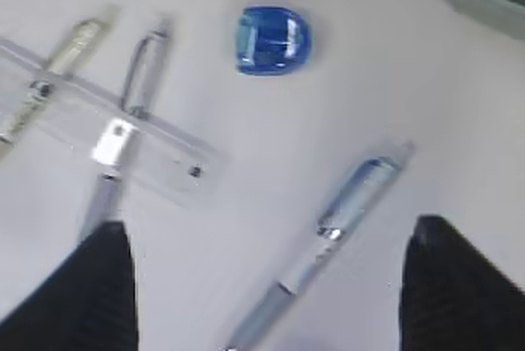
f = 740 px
> I want to know the distance between the gripper fingertips and the pen at [377, 173]. Report lengths in m.
0.271 m
